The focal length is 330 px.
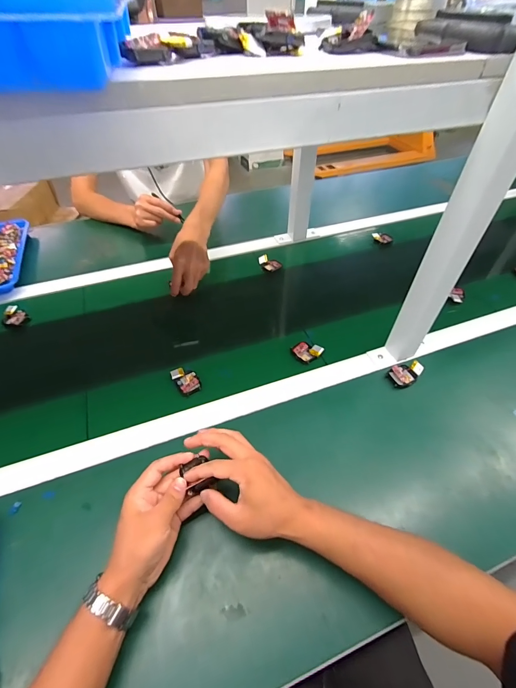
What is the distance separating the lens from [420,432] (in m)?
0.490

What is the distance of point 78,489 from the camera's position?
1.440 ft

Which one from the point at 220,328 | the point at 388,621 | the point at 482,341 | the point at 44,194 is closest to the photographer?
the point at 388,621

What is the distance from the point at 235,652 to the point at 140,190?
41.25 inches

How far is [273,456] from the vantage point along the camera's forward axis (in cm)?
48.4

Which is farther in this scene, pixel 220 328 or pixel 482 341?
pixel 220 328

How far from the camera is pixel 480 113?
1.114 ft

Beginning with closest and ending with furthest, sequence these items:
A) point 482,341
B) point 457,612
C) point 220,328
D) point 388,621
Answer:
point 457,612 → point 388,621 → point 482,341 → point 220,328

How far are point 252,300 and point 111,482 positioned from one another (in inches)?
23.25

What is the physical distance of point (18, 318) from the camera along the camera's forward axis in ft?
2.104

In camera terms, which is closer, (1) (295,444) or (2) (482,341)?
(1) (295,444)

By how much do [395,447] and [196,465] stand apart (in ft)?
0.944

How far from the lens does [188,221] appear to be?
0.686 metres

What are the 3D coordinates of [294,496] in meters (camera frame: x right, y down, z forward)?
(0.040, 0.168, 0.359)

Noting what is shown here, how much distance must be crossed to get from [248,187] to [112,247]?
2038 millimetres

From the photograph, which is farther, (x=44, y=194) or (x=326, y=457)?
(x=44, y=194)

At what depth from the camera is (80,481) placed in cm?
44.2

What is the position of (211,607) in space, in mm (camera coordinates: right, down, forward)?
(-51, 290, 358)

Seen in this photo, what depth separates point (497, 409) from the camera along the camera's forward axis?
1.724ft

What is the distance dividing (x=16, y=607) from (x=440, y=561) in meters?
0.462

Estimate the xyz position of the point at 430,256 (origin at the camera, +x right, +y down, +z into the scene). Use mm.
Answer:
(240, -121, 452)

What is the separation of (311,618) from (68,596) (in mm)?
275

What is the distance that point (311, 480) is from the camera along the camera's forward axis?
46.4cm
